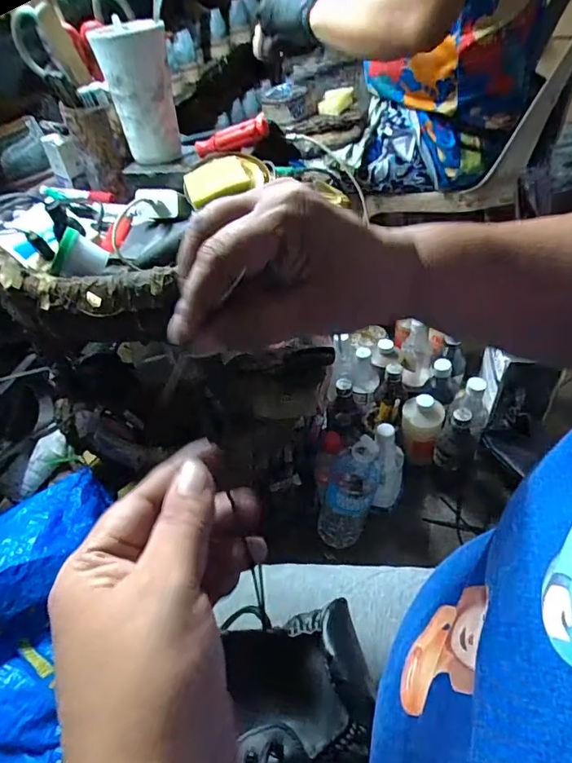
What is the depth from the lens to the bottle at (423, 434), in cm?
90.1
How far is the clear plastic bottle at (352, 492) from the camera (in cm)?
78.6
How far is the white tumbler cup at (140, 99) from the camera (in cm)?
58.6
